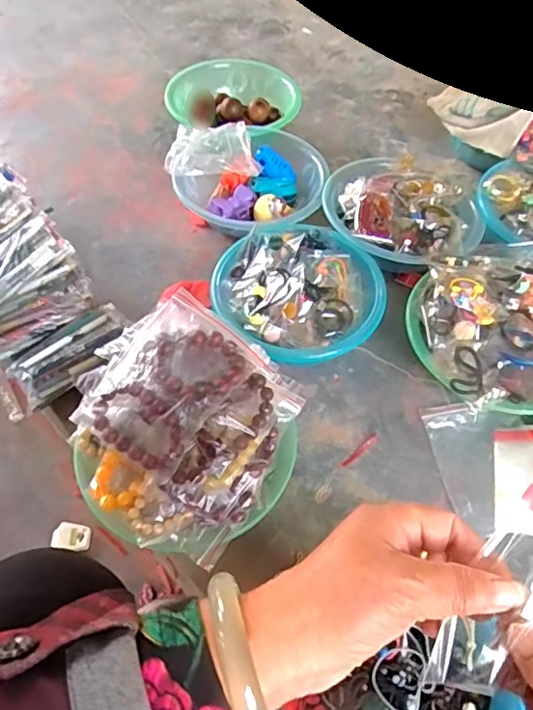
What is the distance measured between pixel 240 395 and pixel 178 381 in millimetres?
71

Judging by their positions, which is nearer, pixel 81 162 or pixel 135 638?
pixel 135 638

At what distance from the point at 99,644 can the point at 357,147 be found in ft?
3.133

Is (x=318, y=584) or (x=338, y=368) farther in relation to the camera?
(x=338, y=368)

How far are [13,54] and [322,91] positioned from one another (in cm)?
66.0

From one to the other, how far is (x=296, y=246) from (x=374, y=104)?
1.758ft

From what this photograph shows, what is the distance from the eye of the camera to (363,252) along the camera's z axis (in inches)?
29.10

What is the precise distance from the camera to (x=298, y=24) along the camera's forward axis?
126.7 cm

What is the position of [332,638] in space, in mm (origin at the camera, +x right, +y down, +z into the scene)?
(29, 123, 235)

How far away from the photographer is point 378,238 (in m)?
0.750

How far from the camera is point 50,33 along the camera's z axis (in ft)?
3.917

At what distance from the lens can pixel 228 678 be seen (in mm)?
231

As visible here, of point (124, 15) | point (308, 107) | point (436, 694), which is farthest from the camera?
point (124, 15)

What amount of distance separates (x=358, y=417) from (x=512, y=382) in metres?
0.185

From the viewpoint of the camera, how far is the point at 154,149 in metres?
0.981

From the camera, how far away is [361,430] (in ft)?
2.219

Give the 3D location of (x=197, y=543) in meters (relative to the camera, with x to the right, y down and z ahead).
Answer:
(-0.067, 0.184, 0.527)

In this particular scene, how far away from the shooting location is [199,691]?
234 millimetres

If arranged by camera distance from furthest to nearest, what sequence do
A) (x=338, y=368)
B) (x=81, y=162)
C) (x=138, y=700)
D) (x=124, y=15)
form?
(x=124, y=15)
(x=81, y=162)
(x=338, y=368)
(x=138, y=700)

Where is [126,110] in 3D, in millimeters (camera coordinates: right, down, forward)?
(-270, -474, 1046)

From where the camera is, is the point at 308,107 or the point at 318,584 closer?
the point at 318,584

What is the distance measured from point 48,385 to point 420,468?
18.62 inches

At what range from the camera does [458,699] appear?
47.8cm
